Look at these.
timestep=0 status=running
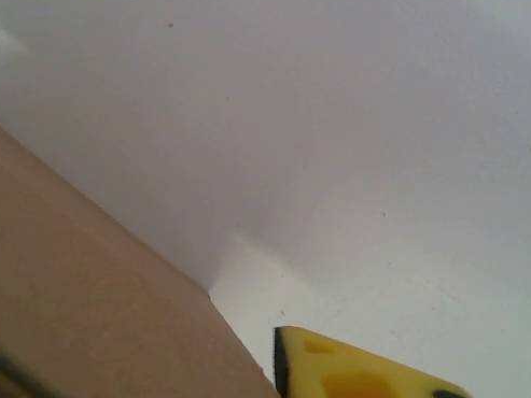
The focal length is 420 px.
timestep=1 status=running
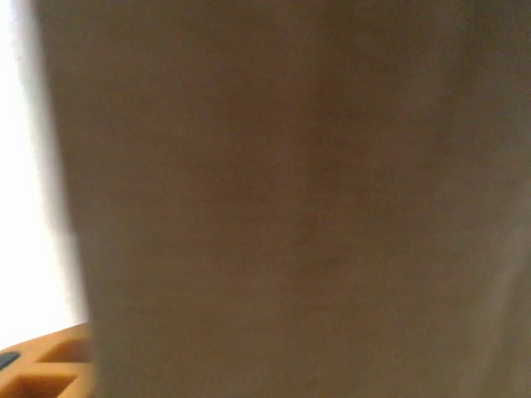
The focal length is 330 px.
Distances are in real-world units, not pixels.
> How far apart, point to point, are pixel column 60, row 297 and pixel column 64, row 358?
1.9 in
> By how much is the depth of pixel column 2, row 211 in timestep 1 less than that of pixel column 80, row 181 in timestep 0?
4.3 in
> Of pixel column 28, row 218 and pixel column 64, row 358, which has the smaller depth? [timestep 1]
pixel column 64, row 358
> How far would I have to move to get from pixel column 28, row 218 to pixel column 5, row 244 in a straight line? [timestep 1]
0.4 in
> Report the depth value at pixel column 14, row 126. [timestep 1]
3.4 in
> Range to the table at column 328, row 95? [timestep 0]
8.2 in
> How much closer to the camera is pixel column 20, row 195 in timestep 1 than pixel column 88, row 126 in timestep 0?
4.2 in
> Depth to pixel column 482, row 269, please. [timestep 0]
8.7 in
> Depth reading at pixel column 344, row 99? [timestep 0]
8.2 in
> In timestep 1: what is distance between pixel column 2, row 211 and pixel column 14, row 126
0.9 in
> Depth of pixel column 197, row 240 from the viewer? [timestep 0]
8.1 in
